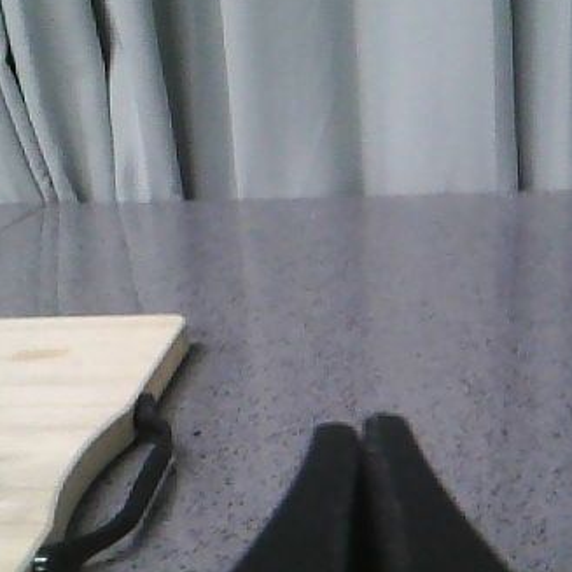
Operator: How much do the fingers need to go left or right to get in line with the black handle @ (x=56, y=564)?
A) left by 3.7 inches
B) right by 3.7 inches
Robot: A) left by 3.7 inches
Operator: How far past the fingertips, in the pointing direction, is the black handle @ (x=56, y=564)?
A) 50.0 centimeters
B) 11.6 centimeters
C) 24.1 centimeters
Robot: B) 11.6 centimeters
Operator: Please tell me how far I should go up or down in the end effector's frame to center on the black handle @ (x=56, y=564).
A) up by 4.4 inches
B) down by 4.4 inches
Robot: B) down by 4.4 inches
